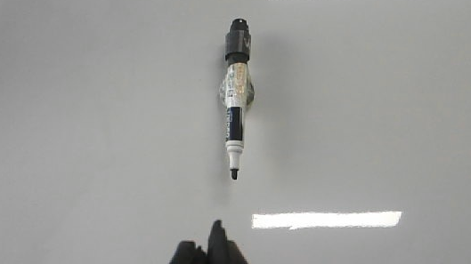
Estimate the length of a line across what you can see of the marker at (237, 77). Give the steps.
Actual size ≈ 13.0 cm
Edge pixels: (237, 19), (237, 176)
Size in the image = 176 − 19 = 157 px
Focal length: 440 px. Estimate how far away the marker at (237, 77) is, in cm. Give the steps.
Distance from the camera = focal length × actual size ÷ size in the image = 440 × 13.0 ÷ 157 = 36.4 cm
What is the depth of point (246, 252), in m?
0.35
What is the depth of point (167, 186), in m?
0.37
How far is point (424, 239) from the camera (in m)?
0.35
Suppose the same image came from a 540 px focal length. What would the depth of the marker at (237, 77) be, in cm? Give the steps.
Distance from the camera = focal length × actual size ÷ size in the image = 540 × 13.0 ÷ 157 = 44.7 cm
